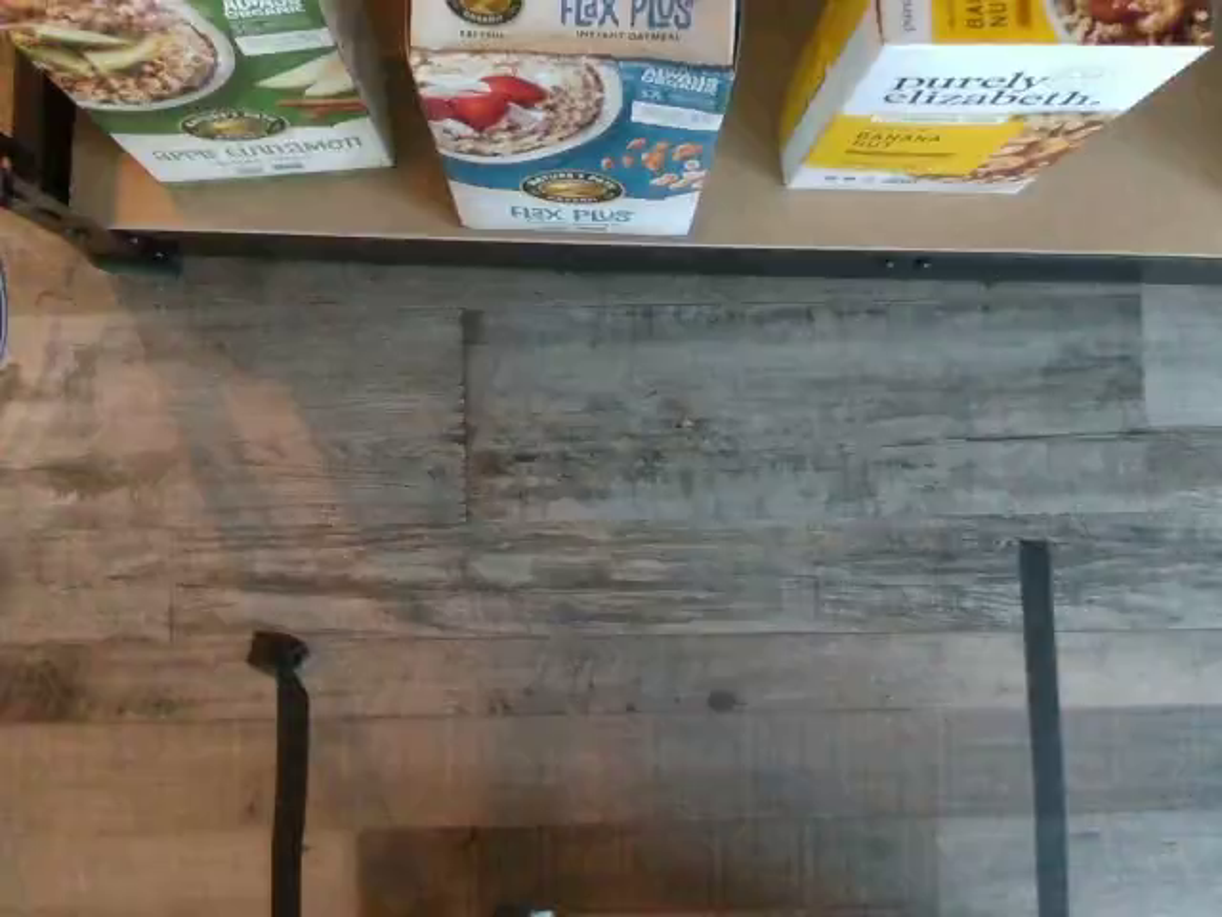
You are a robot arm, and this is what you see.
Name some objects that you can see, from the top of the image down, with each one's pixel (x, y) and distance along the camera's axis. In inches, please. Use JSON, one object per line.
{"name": "green oatmeal box", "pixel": [193, 90], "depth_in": 19.9}
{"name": "yellow white cereal box", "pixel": [984, 96], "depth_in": 19.5}
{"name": "blue oatmeal box", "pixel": [550, 115], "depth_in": 19.1}

